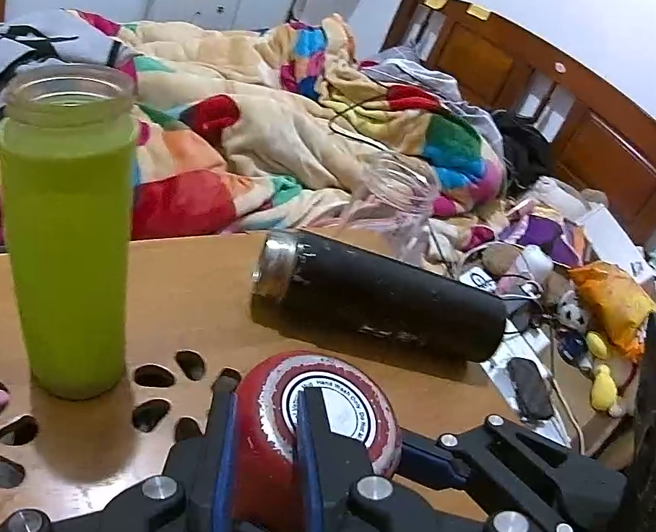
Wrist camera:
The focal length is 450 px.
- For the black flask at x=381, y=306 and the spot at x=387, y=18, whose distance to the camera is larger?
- the spot at x=387, y=18
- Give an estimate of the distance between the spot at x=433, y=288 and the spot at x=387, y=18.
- 175.2 cm
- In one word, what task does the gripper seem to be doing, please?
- Grasping
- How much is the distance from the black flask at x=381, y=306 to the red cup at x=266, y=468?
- 22.1 cm
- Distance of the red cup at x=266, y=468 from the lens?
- 11.8 cm
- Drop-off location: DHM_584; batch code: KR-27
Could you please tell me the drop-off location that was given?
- The drop-off location is DHM_584.
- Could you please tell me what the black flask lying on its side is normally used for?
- It is normally used for holding and carrying drinks.
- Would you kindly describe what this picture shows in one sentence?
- A black gripper is around a round red object at a wooden table with a green container and a black flask, while a colourful blanket lies on a bed behind.
